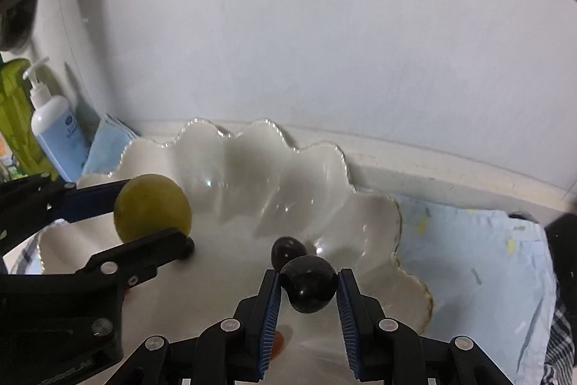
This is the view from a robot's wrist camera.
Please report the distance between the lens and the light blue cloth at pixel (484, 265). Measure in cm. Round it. Close to 18cm.
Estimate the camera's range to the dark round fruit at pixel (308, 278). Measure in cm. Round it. The camera is 11cm from the dark round fruit at pixel (308, 278).
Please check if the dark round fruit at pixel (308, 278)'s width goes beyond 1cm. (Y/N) Y
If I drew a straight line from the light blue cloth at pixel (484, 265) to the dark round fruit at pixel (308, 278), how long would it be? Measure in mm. roughly 173mm
